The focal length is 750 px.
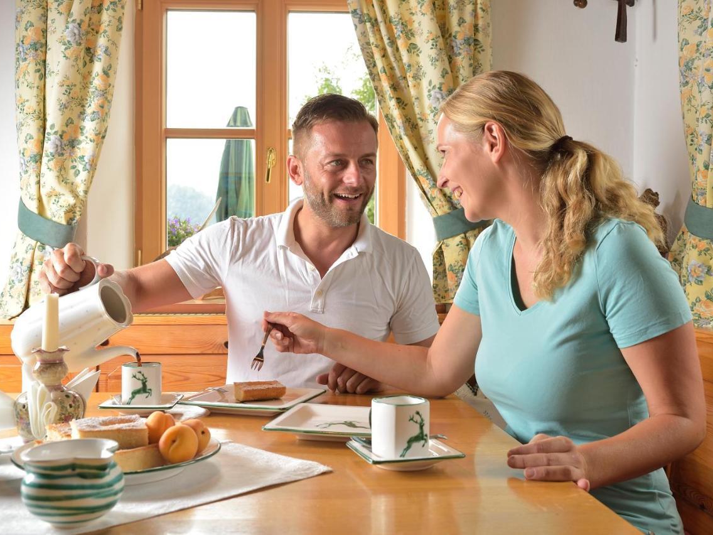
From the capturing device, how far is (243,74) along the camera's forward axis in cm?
325

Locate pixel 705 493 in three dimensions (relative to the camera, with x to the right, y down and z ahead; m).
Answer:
(1.09, 0.70, 2.37)

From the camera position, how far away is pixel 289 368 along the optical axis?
1.94m

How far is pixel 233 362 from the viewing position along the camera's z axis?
6.68ft

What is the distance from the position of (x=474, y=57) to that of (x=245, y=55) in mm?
976

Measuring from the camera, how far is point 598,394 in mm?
1343

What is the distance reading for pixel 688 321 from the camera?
1.27 metres

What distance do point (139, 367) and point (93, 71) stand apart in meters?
1.90

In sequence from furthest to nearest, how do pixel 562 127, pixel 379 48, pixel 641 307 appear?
1. pixel 379 48
2. pixel 562 127
3. pixel 641 307

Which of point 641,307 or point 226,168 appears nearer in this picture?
point 641,307

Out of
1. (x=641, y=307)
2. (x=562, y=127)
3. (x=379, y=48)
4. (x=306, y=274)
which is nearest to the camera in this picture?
(x=641, y=307)

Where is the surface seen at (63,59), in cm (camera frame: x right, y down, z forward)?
(-112, -79, 287)

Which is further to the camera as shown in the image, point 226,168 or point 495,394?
point 226,168

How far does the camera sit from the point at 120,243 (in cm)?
316

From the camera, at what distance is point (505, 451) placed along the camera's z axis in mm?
1167

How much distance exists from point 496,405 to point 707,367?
3.72 feet

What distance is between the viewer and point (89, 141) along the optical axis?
2885 millimetres

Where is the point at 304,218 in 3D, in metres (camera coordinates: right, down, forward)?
(-0.14, -0.14, 2.09)

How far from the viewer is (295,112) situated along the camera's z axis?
3281 mm

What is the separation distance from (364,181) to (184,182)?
1.45 metres

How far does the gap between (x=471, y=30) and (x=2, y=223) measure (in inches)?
80.1

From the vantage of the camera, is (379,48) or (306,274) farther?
(379,48)

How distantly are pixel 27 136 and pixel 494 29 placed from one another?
1.93m
